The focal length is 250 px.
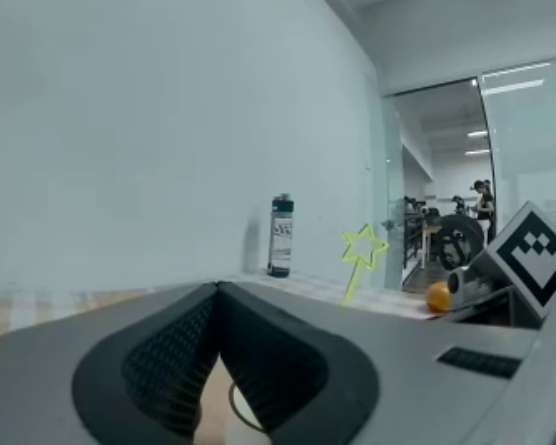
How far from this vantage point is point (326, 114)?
4.184 ft

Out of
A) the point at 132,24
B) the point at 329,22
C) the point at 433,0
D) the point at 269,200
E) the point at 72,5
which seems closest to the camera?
the point at 72,5

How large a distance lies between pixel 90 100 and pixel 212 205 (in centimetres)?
43.0

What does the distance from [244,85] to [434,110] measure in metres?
4.580

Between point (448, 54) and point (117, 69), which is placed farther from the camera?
point (448, 54)

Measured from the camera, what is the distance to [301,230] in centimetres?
110.8

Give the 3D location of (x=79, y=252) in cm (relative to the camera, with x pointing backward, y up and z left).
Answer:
(-43.6, -8.5, 40.3)

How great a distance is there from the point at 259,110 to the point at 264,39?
0.336 m

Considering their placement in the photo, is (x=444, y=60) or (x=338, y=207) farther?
(x=444, y=60)

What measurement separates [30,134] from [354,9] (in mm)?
3281

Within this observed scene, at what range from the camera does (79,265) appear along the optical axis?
438mm

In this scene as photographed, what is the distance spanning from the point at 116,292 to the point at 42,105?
433mm

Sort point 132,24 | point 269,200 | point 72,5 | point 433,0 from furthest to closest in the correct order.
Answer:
point 433,0, point 269,200, point 132,24, point 72,5

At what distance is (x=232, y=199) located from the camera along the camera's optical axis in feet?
2.542

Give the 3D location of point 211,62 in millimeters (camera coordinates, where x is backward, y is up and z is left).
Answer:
(-651, 492, 195)

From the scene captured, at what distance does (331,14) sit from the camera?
1.410m

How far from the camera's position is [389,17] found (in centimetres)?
233.8

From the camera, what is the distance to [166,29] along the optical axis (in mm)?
510

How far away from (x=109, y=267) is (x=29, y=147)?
309 mm

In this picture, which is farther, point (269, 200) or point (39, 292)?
point (269, 200)

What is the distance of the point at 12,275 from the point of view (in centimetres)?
33.2

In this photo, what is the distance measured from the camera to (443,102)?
3672mm

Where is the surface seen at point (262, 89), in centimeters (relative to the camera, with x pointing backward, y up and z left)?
(-85.3, 49.5, 4.3)
